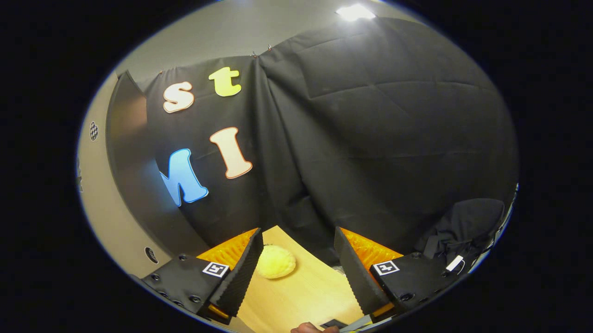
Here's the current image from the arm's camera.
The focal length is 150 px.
[INFO] the spot at pixel (255, 98) depth (from camera): 0.827 m
[INFO] further back: the spot at pixel (297, 207) or the spot at pixel (345, 163): the spot at pixel (297, 207)
[INFO] the spot at pixel (389, 177) distance from viewpoint: 0.625 m
[INFO] less depth (the spot at pixel (203, 191) vs the spot at pixel (376, 89)): the spot at pixel (376, 89)
[INFO] est. distance the spot at pixel (389, 177) to the spot at pixel (203, 191): 0.943 m
